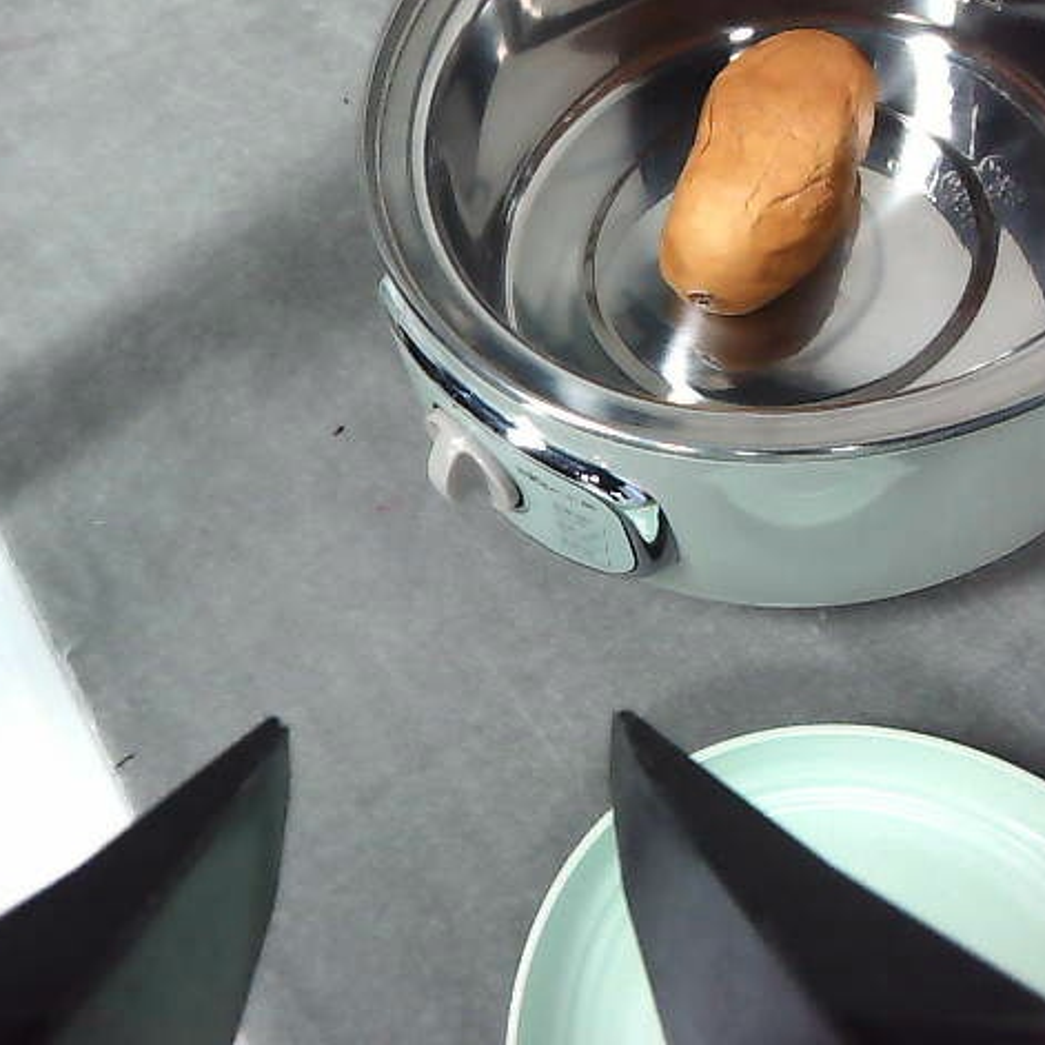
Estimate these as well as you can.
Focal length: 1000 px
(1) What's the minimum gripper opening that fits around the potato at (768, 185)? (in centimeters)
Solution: 5.0 centimeters.
